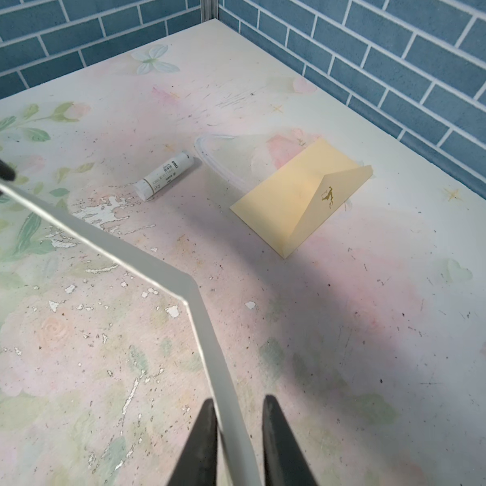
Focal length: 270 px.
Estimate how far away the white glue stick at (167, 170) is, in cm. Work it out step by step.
Physical size ≈ 9.7 cm
Endpoints: (138, 194), (188, 155)
Size in pixels = √((188 − 138)² + (194 − 155)²) = 63 px
Depth = focal length × physical size / size in pixels = 270 × 9.7 / 63 = 41.6 cm
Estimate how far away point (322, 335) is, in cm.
32.8
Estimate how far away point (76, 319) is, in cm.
32.3
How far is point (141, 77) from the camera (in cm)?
55.0
